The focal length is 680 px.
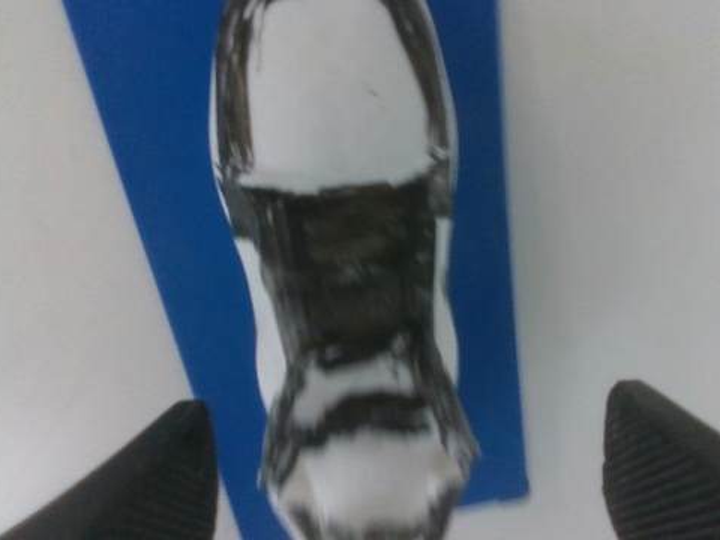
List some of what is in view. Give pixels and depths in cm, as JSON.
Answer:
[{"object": "mat", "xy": [143, 195], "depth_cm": 17.2}, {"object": "shoe", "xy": [345, 270], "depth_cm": 12.6}]

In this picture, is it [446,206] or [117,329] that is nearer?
[446,206]

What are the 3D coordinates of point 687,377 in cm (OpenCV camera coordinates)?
(10.3, 3.4, 20.8)

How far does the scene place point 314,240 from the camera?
0.411 feet

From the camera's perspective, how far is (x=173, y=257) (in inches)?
7.04

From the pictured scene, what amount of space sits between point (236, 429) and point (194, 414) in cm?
9.6

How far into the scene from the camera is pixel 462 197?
0.178 m

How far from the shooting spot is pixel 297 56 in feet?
0.387

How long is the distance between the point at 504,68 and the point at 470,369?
0.087m

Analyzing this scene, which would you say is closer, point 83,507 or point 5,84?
point 83,507

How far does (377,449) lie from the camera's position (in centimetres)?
12.5

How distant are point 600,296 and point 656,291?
0.65 inches

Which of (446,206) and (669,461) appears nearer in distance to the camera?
(669,461)

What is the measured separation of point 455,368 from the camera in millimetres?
198

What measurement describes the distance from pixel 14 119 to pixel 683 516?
160 mm

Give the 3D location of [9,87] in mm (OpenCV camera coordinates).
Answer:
(-80, -42, 161)

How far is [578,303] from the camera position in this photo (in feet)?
0.641

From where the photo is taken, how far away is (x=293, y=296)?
12.9 cm
